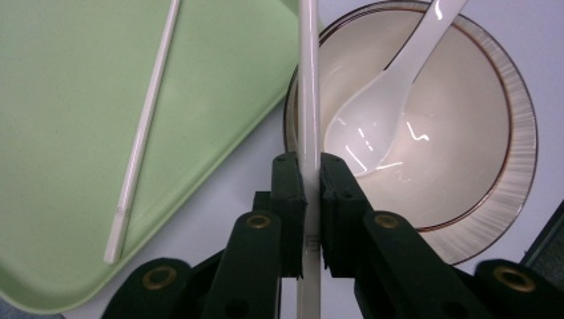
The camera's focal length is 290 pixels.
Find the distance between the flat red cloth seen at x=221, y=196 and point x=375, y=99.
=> not in this picture
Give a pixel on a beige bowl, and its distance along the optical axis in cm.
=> x=466, y=132, 17.3 cm
